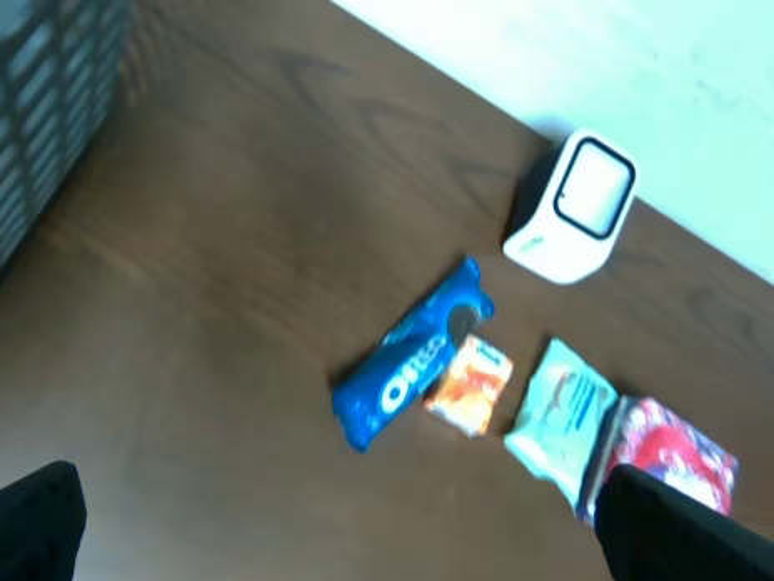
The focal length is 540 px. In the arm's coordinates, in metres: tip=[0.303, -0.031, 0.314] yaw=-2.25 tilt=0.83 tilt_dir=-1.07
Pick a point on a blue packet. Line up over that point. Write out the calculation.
Blue packet: at (409, 359)
Spot straight below the gripper: (161, 470)
Error right in the image ≈ 0.179 m
Error up in the image ≈ 0.087 m
Image right, in the arm's axes = (cos(yaw), sin(yaw)) = (cos(-2.25), sin(-2.25)) = (-0.628, -0.778)
Image up, in the arm's axes = (-sin(yaw), cos(yaw)) = (0.778, -0.628)
Move = error right × image right + error up × image up = 0.179 × (-0.628, -0.778) + 0.087 × (0.778, -0.628) = (-0.045, -0.194) m
Goal = tip + move = (0.303, -0.031) + (-0.045, -0.194) = (0.258, -0.225) m
Length of the move = √((-0.045)² + (-0.194)²) = 0.199 m
Lined up before the move (within 0.02 m)? 0.199 ≥ 0.02, so no
